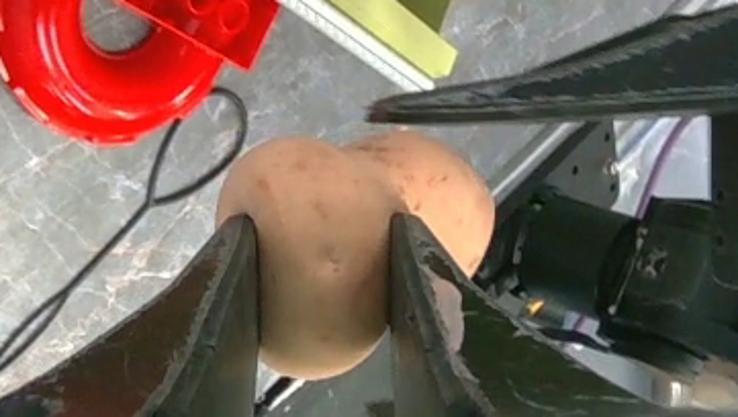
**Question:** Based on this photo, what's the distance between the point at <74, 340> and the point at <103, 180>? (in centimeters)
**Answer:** Approx. 6.0 cm

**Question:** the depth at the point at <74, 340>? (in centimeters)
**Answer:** Approx. 32.6 cm

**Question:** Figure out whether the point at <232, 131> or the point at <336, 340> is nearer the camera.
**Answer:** The point at <336, 340>

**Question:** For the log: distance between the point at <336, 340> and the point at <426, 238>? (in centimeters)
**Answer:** Approx. 2.3 cm

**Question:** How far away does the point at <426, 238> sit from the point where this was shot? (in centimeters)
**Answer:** Approx. 12.7 cm

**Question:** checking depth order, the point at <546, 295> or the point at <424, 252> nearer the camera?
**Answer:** The point at <424, 252>

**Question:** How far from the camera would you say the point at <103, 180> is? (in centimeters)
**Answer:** Approx. 31.6 cm

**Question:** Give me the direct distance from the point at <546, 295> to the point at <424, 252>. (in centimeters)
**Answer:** Approx. 40.2 cm

